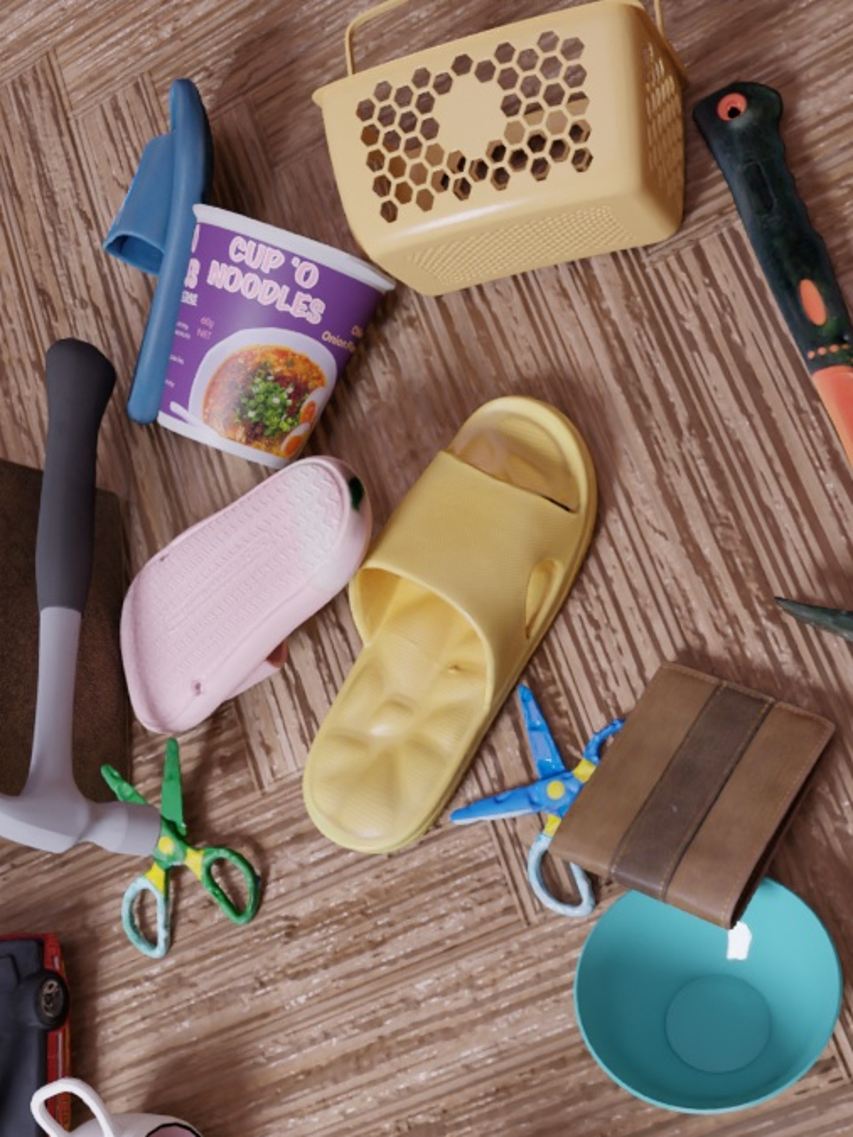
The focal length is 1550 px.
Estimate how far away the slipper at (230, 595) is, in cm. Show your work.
Edges: (124, 677), (371, 512)
True size parallel to the image plane ≈ 16.4 cm
Size in pixels = √((371 − 124)² + (677 − 512)²) = 297 px
Distance from the camera = focal length × true size / size in pixels = 1550 × 16.4 / 297 = 85.6 cm
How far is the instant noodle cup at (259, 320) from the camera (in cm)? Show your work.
Edges: (299, 235), (224, 453)
True size parallel to the image plane ≈ 13.1 cm
Size in pixels = √((299 − 224)² + (453 − 235)²) = 231 px
Distance from the camera = focal length × true size / size in pixels = 1550 × 13.1 / 231 = 87.9 cm
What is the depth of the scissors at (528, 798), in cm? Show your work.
Edges: (619, 719), (548, 909)
True size parallel to the image plane ≈ 10.5 cm
Size in pixels = √((619 − 548)² + (909 − 719)²) = 203 px
Distance from the camera = focal length × true size / size in pixels = 1550 × 10.5 / 203 = 80.2 cm
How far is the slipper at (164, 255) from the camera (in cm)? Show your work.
Edges: (197, 88), (127, 409)
True size parallel to the image plane ≈ 19.9 cm
Size in pixels = √((197 − 127)² + (409 − 88)²) = 329 px
Distance from the camera = focal length × true size / size in pixels = 1550 × 19.9 / 329 = 93.8 cm
